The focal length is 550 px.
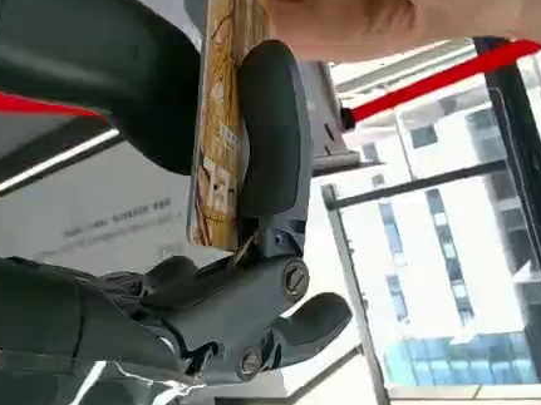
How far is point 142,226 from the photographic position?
154.53 inches

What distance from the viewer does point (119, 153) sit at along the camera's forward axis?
4033mm

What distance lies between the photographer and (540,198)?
3.212m

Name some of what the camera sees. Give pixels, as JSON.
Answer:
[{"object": "thin yellow patterned card", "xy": [225, 90]}]

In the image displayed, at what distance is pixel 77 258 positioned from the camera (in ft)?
14.188

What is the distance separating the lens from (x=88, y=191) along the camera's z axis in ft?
13.869

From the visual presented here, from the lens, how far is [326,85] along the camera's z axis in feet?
5.050

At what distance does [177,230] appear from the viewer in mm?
3748
